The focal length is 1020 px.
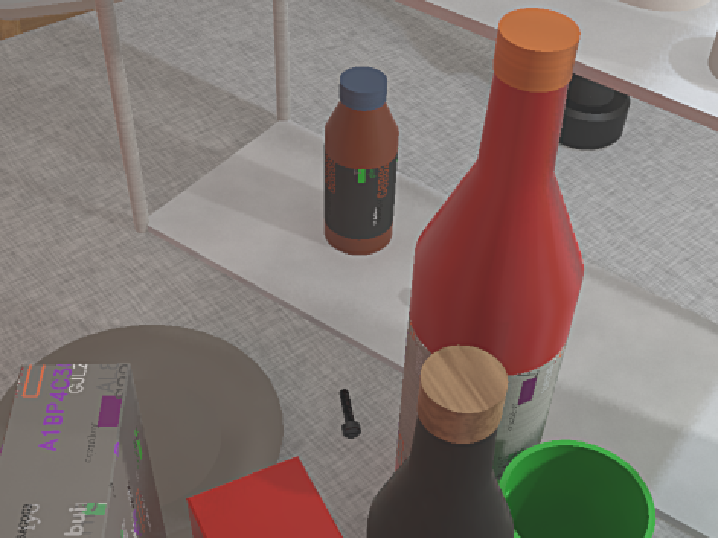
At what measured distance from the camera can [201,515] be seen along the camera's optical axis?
0.499 m

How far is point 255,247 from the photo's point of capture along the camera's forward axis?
0.720 metres

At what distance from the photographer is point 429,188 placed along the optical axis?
77.3cm

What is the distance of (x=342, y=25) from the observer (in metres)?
0.947

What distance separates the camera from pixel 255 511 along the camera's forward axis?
1.645 feet

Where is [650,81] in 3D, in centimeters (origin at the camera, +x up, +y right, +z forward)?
(7.9, 12.3, 43.0)

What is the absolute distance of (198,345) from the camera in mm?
644

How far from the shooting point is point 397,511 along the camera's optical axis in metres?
0.386

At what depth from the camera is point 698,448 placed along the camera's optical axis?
0.603m

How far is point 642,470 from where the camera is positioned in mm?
591
